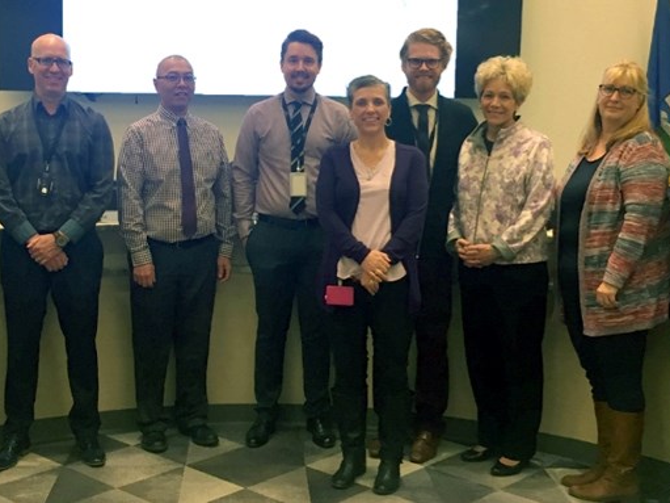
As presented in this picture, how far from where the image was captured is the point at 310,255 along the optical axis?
11.4 feet

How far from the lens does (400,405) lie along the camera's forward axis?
9.97ft

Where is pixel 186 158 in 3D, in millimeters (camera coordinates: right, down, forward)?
(-629, -395, 3480)

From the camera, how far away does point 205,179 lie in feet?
11.5

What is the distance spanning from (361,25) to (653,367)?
2.64m

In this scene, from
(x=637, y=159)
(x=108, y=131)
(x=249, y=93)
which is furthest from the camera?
(x=249, y=93)

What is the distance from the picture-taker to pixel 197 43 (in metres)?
4.78

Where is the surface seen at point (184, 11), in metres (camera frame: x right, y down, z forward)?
(-0.88, -1.39, 4.76)

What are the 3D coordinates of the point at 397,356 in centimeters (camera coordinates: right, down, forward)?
(23, 38, 298)

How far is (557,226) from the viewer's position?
3018 mm

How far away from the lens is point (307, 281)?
11.5 ft

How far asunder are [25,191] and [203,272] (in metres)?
0.79

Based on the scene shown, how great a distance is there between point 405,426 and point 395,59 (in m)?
2.53

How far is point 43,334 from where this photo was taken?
3549 mm

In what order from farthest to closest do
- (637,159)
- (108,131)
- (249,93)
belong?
(249,93) → (108,131) → (637,159)

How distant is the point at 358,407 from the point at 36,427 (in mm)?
1512

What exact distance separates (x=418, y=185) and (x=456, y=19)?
2.16 m

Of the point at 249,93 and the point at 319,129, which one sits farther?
the point at 249,93

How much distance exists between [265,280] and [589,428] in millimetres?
1493

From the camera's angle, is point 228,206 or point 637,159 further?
point 228,206

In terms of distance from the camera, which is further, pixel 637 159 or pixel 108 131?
pixel 108 131

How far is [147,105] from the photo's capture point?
16.0 feet

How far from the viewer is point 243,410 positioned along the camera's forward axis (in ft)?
12.9
